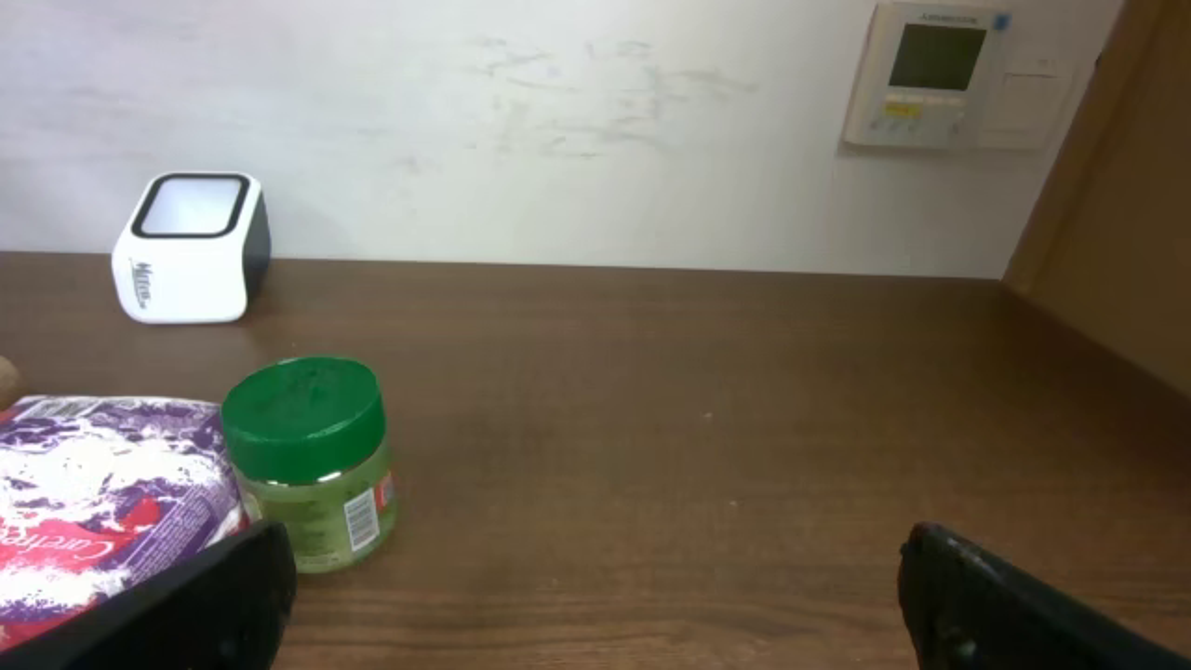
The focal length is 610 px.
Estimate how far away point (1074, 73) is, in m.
0.60
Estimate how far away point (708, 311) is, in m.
0.57
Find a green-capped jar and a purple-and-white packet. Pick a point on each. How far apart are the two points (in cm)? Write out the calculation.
Green-capped jar: pixel (304, 410), depth ≈ 26.1 cm
Purple-and-white packet: pixel (118, 482), depth ≈ 24.4 cm
Offset in the image plane ≈ 7.4 cm
Depth offset = 26.1 − 24.4 = 1.7 cm
Straight-line distance = √(offset in the image plane² + depth offset²) = √(7.4² + 1.7²) = 7.6 cm
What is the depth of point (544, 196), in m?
0.60
